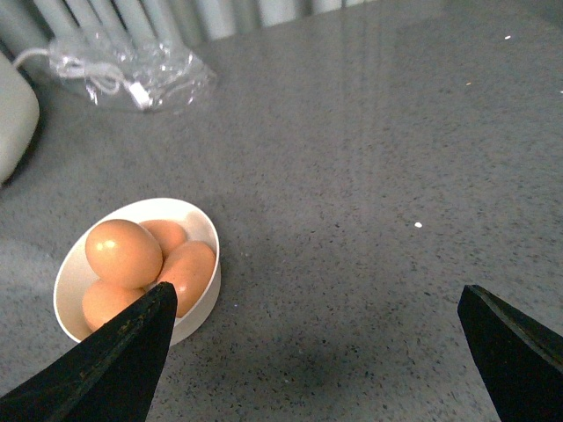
**Question:** I'm trying to figure out if the point at 8,123 or the point at 427,230 is closer to the camera. Which?
**Answer:** point at 427,230

**Question:** Can you tell how far the point at 476,261 is from the camera? [cm] Just the number.
**Answer:** 25.5

**Question:** What depth does the camera see the point at 488,317 at? [cm] Just the number.
**Answer:** 8.6

**Question:** checking depth order, the point at 281,378 or the point at 172,70 nearer the camera?
**Answer:** point at 281,378

**Question:** Give the depth of the point at 154,245 relative to the camera. [cm] Just the number.
**Answer:** 23.0

